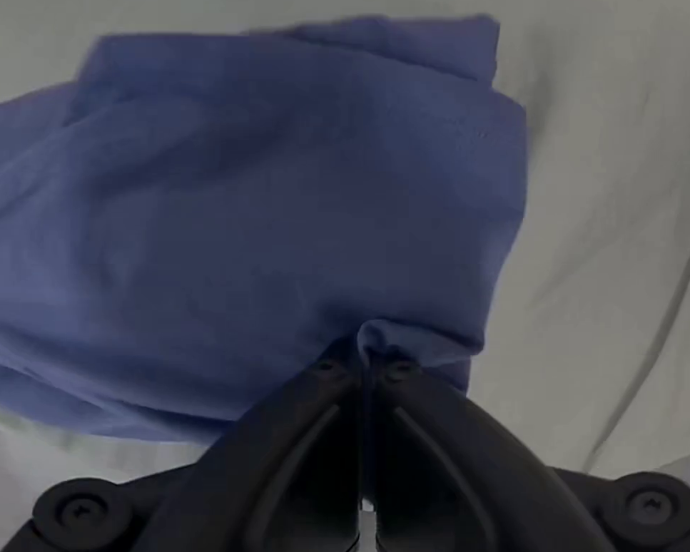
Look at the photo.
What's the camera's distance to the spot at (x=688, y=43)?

13.4 cm

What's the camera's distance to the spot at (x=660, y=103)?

13.5 cm

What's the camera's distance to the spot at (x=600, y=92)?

14.1 cm

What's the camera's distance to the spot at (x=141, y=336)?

14.3 cm

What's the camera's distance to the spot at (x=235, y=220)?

14.0 cm

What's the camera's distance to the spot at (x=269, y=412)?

8.1 cm

